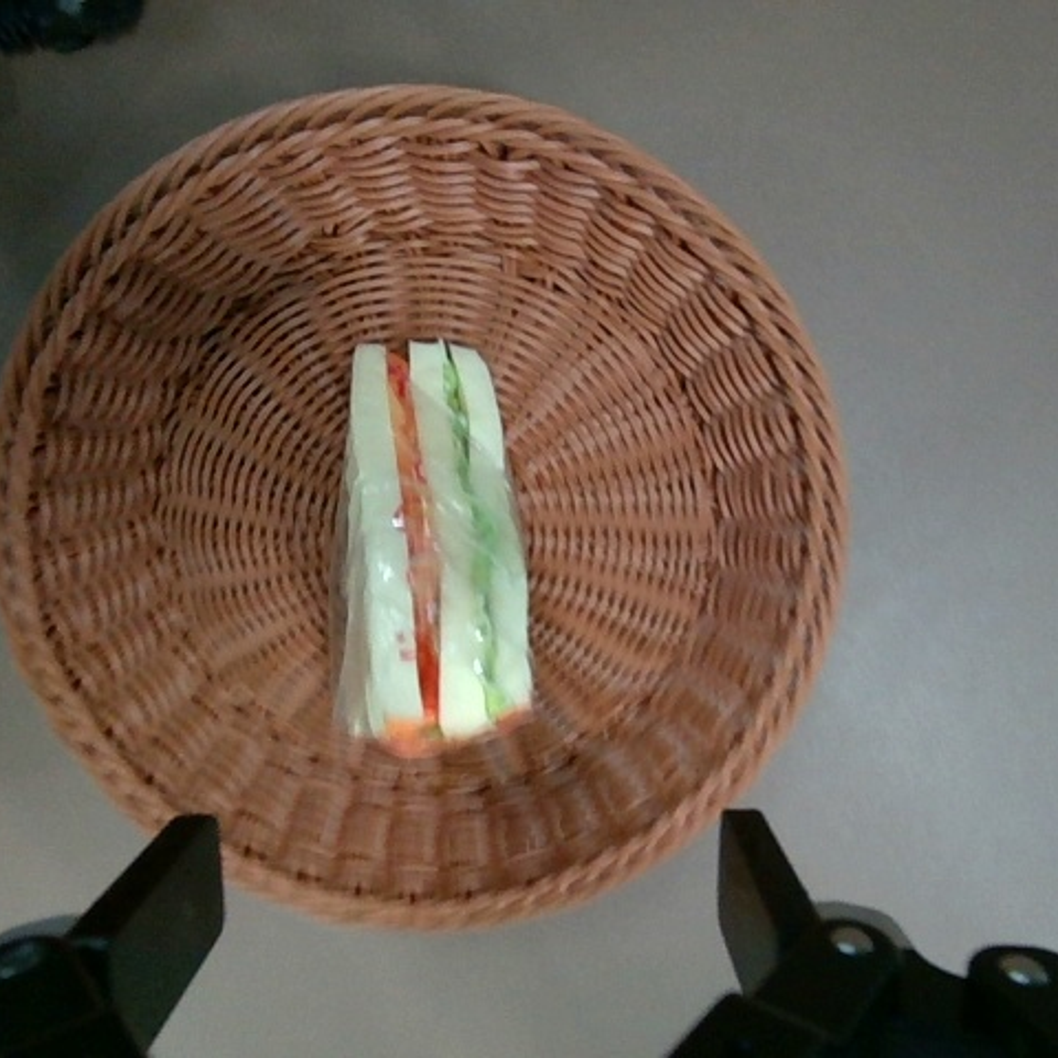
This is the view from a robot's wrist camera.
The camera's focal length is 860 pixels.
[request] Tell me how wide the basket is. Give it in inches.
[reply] 11.4 inches
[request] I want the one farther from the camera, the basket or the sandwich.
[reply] the basket
